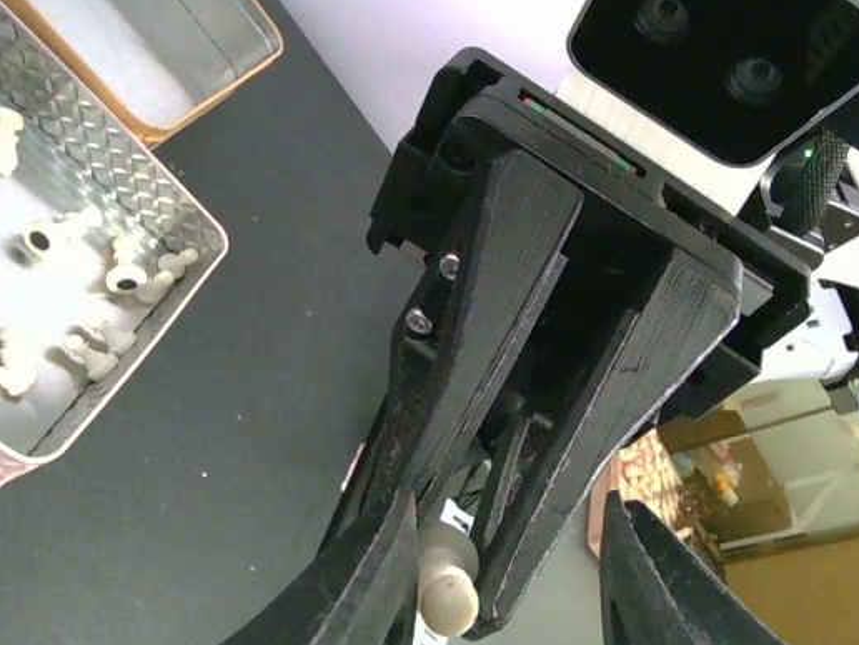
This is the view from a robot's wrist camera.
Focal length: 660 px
With respect to the gripper tips, the lateral displacement of the pawn near 99,362 is 8 inches left.
Looking down the gripper's axis, the fingertips are behind the pawn near 99,362 by 8 inches.
